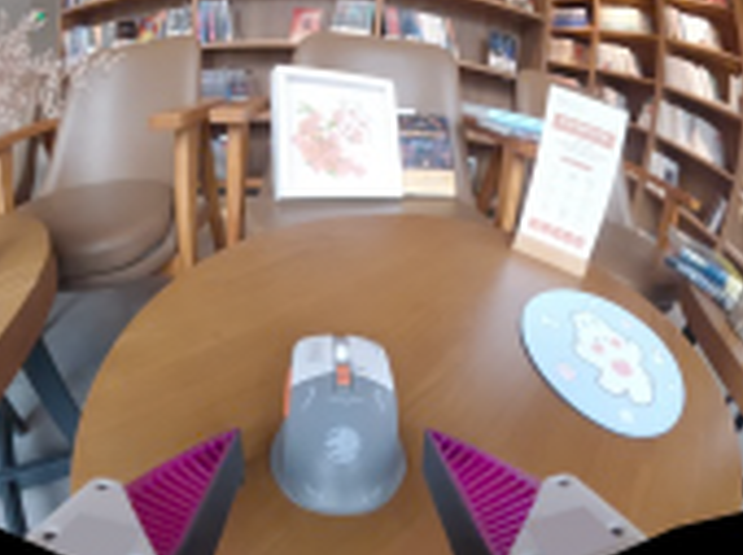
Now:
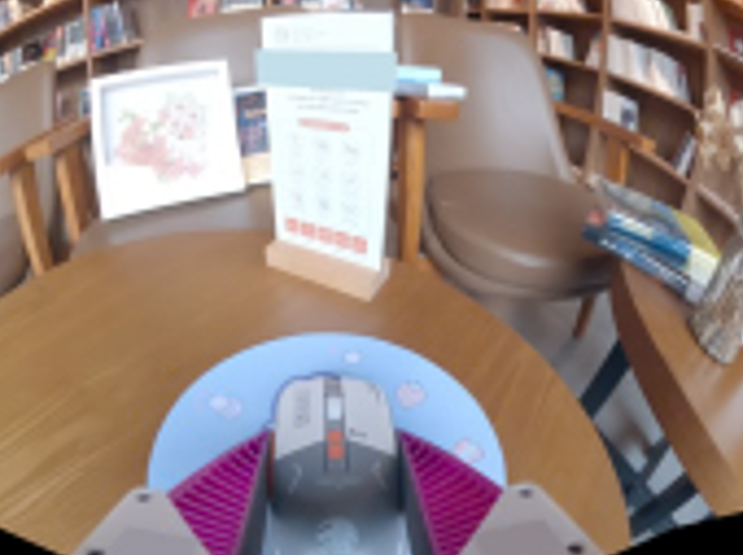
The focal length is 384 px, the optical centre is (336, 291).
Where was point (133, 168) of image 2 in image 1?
[308, 157]
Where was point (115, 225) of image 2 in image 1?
[288, 204]
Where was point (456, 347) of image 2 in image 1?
[631, 308]
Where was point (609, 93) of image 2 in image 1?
[656, 154]
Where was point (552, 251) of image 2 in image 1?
[633, 277]
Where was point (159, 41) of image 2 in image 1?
[317, 48]
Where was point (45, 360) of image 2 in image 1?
[372, 286]
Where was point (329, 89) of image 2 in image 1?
[585, 144]
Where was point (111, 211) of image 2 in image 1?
[286, 191]
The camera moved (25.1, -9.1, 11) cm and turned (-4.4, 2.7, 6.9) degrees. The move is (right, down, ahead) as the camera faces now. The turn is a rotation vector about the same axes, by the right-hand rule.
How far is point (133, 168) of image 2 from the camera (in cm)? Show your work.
In image 1: (308, 157)
Lens distortion: too large to triangulate
Estimated depth ≈ 61.8 cm
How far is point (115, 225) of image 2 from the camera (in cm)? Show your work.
In image 1: (288, 204)
Lens distortion: too large to triangulate
Estimated depth ≈ 60.8 cm
